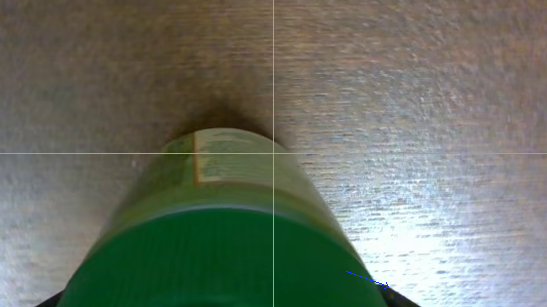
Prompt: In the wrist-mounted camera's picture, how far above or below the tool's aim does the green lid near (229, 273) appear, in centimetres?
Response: up by 3.4 cm

